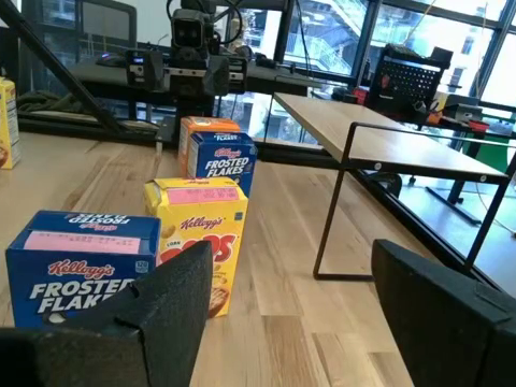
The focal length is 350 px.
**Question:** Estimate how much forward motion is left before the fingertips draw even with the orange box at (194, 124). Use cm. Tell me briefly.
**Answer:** Approx. 34.5 centimeters.

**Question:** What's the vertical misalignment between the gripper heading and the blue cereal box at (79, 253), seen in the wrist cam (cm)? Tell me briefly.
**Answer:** Roughly 3.5 centimeters down.

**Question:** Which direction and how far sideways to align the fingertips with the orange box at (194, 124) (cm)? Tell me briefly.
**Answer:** Just about 9.9 centimeters left.

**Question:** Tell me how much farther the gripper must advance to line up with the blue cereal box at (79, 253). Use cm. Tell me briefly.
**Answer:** The blue cereal box at (79, 253) is 6.0 centimeters ahead.

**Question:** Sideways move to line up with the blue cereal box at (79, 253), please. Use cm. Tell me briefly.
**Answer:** Estimate: 10.5 centimeters left.

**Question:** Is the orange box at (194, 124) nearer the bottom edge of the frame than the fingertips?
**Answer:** No.

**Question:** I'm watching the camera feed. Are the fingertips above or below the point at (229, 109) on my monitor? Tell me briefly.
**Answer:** In the shot, the fingertips are below the point at (229, 109).

